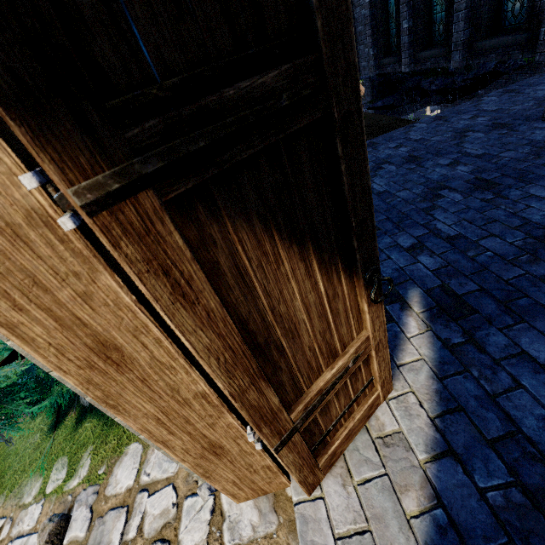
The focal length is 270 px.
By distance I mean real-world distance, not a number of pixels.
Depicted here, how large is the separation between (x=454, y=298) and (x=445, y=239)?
0.85m

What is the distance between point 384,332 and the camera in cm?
146

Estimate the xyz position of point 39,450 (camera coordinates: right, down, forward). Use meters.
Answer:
(-2.20, 1.68, 2.57)

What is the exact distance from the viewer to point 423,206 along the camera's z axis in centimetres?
339

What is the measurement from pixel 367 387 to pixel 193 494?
4.28 ft

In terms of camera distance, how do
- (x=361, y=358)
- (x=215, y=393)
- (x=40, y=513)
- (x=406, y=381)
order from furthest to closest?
1. (x=40, y=513)
2. (x=406, y=381)
3. (x=361, y=358)
4. (x=215, y=393)

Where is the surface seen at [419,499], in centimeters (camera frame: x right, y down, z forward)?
(75, 115, 138)

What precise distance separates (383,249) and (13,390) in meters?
3.62

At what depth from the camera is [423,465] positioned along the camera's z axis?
1481mm

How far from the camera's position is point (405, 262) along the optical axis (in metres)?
2.73

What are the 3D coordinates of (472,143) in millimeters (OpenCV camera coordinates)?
(3172, -2049, 4328)

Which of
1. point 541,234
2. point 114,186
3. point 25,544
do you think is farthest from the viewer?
point 541,234

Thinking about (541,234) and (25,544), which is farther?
(541,234)

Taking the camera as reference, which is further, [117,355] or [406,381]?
[406,381]

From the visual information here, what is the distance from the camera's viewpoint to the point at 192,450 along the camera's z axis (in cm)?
120

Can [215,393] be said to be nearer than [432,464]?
Yes

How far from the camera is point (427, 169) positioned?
4109 millimetres

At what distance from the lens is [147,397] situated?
95 cm

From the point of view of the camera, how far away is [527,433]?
4.75 feet

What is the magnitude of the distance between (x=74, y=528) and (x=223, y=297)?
236 cm

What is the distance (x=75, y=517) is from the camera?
1939mm

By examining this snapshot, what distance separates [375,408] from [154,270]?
1687mm

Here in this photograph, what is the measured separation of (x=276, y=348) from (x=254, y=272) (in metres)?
0.34
